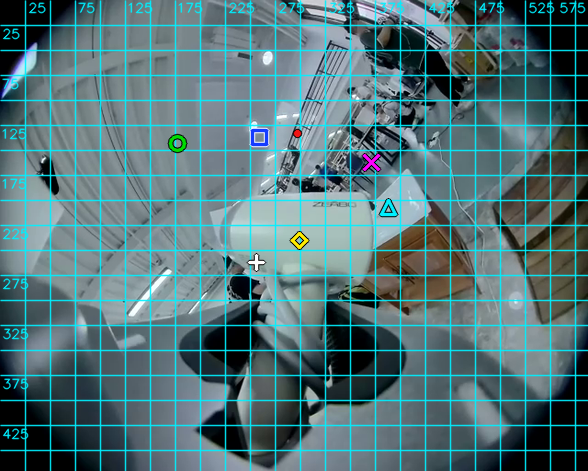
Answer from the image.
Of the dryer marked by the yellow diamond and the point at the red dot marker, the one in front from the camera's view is the dryer marked by the yellow diamond.
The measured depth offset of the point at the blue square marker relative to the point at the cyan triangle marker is 18.8 ft.
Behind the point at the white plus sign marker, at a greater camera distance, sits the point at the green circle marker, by 3.3 ft.
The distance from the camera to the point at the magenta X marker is 11.9 ft.
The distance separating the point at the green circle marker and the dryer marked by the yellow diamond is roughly 6.3 ft.
